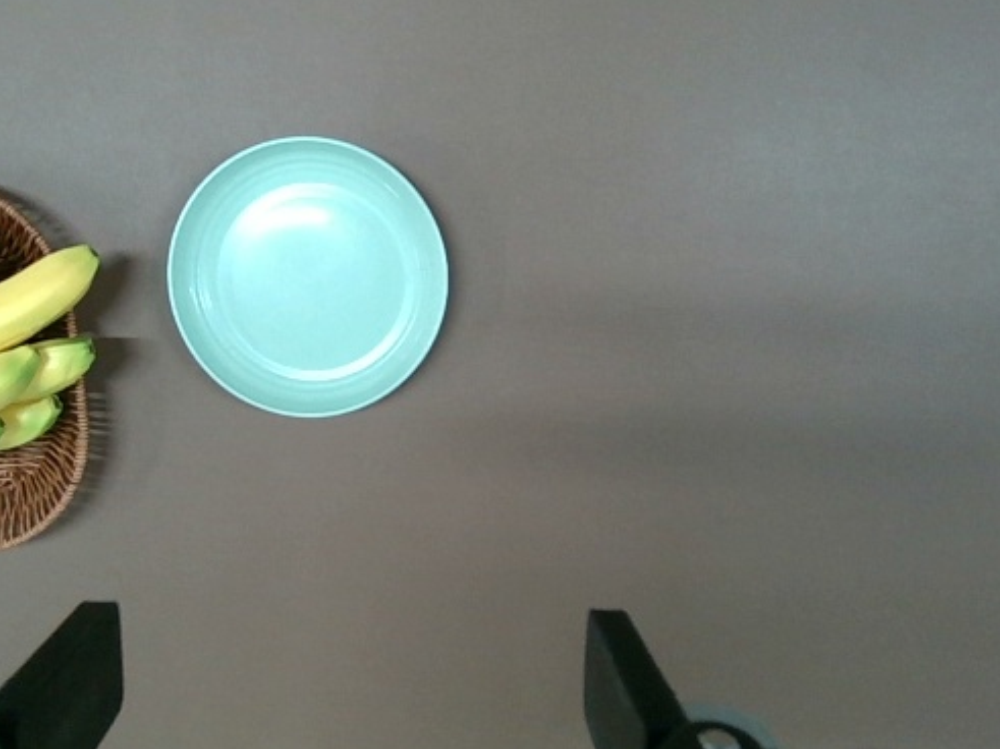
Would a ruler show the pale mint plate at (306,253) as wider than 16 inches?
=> Nope
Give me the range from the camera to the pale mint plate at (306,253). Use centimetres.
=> 57.3 centimetres
